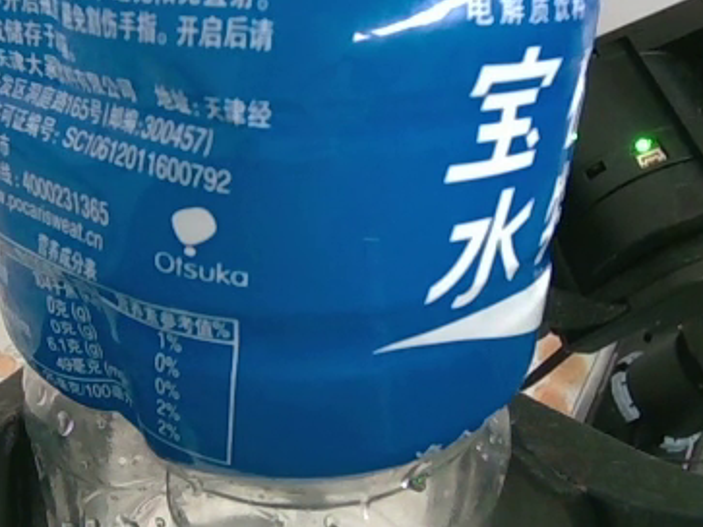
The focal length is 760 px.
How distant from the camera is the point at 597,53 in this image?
24.0 centimetres

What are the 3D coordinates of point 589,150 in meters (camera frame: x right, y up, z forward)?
(0.069, 0.033, 0.232)

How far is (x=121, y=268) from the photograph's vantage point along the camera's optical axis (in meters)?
0.061

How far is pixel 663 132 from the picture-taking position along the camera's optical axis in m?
0.226

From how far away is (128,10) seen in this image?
57mm

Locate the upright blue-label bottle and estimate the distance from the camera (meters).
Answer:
(264, 171), 0.057 meters

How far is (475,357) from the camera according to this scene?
0.233 feet

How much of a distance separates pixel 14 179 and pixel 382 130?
0.032 meters

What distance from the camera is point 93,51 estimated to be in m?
0.058

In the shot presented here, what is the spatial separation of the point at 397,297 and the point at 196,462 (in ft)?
0.083

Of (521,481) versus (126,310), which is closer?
(126,310)

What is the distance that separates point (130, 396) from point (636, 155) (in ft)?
0.628

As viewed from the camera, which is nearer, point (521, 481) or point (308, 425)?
point (308, 425)

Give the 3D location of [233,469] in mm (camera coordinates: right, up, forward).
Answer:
(-11, -19, 70)

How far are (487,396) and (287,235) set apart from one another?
2.9 cm

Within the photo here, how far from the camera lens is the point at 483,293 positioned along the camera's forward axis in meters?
0.068

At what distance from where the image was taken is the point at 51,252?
0.064 metres
